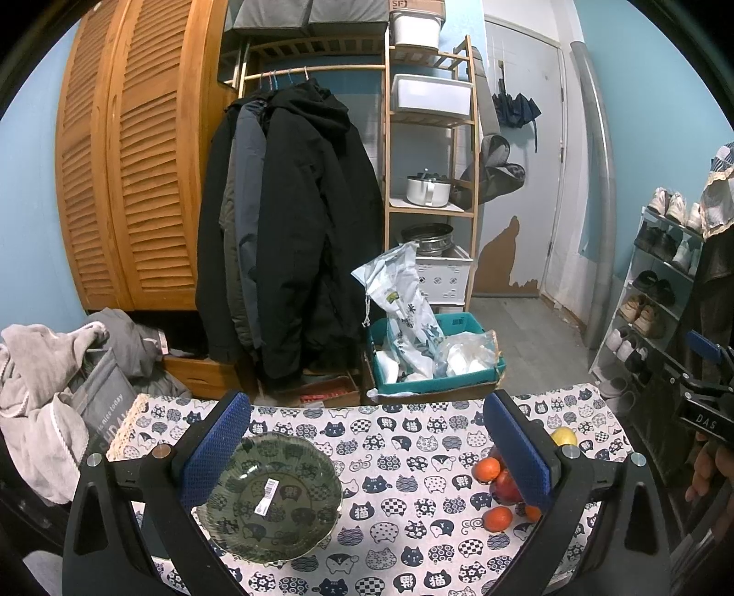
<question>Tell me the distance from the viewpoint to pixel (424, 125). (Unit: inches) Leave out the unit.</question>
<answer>36.5</answer>
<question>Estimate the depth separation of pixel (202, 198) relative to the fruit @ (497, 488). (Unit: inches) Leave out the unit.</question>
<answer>9.1</answer>
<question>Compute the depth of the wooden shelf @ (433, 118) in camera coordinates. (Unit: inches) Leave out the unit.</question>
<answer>29.4</answer>
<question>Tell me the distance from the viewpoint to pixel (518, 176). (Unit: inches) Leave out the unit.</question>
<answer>30.0</answer>
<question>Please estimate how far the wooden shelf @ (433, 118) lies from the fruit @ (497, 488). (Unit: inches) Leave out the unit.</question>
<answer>39.3</answer>
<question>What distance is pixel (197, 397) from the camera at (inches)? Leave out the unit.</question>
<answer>36.8</answer>
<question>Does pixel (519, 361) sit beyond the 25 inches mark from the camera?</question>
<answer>yes</answer>
